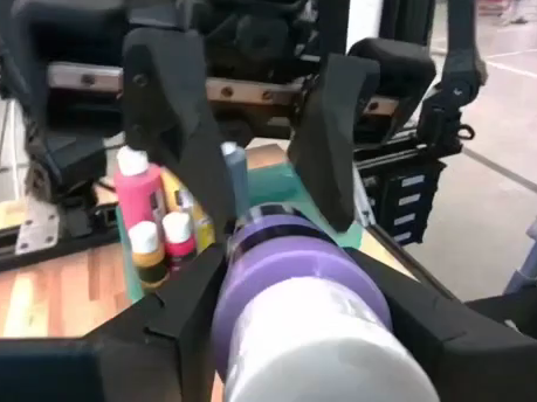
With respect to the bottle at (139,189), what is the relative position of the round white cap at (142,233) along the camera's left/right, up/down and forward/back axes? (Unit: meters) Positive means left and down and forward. -0.005, 0.043, -0.011
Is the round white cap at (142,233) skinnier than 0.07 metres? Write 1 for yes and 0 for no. 1
